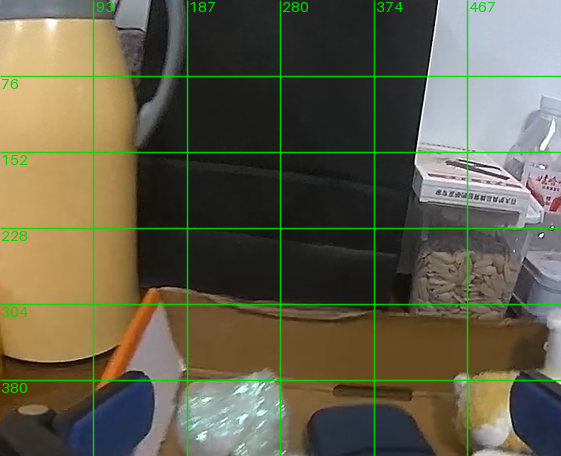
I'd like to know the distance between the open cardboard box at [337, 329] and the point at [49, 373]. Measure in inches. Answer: 8.6 in
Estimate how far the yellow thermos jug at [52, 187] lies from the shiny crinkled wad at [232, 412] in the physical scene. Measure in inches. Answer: 7.6 in
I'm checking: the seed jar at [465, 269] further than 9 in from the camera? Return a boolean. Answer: true
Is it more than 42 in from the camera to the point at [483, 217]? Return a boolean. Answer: false
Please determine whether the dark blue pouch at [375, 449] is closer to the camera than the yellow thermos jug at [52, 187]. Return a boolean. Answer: true
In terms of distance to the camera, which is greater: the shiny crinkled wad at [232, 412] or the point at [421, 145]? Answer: the point at [421, 145]
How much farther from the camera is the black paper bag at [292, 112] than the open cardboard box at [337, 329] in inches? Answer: 3.8 in
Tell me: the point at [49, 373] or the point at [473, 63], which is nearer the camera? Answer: the point at [49, 373]
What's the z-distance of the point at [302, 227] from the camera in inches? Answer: 20.1 in
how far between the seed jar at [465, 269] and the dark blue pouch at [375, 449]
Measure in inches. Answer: 10.0 in
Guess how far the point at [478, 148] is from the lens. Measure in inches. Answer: 23.4 in
